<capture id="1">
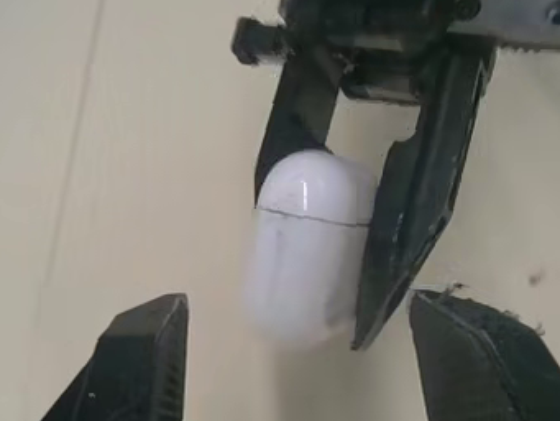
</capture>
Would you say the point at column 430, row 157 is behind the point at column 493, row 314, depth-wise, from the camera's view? yes
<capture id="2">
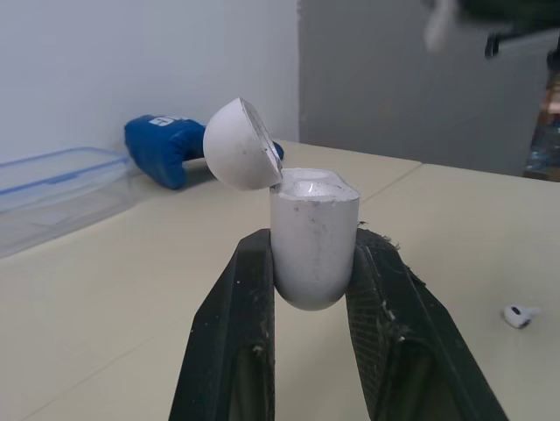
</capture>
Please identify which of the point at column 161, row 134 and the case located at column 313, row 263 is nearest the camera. Between the case located at column 313, row 263 and the point at column 161, row 134, the nearer to the camera turns out to be the case located at column 313, row 263.
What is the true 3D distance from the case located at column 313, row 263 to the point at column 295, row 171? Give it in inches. In the real scene, the case located at column 313, row 263 and the point at column 295, row 171 are separated by 0.9 inches, point to point.
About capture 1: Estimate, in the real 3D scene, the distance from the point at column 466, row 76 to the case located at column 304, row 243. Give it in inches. The case located at column 304, row 243 lies at a distance from the point at column 466, row 76 of about 2.3 inches.
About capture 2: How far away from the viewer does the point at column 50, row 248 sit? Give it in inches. Looking through the camera, the point at column 50, row 248 is about 15.3 inches away.
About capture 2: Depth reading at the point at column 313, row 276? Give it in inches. From the lens, the point at column 313, row 276 is about 3.0 inches away.
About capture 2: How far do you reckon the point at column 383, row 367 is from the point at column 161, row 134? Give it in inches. The straight-line distance between the point at column 383, row 367 and the point at column 161, row 134 is 19.8 inches.
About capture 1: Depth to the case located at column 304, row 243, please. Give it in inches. In camera coordinates, the case located at column 304, row 243 has a depth of 5.4 inches.
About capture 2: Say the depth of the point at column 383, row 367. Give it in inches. The point at column 383, row 367 is at a depth of 2.4 inches.
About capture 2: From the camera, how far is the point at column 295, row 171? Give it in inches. The camera sees the point at column 295, row 171 at a depth of 3.3 inches.
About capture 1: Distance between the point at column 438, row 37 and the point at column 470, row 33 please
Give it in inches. The direct distance between the point at column 438, row 37 and the point at column 470, row 33 works out to 0.3 inches.
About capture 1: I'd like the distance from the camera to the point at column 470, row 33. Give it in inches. The point at column 470, row 33 appears at a camera distance of 6.0 inches.
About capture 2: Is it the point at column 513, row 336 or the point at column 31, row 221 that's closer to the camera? Of the point at column 513, row 336 and the point at column 31, row 221, nearest the camera position is the point at column 513, row 336.
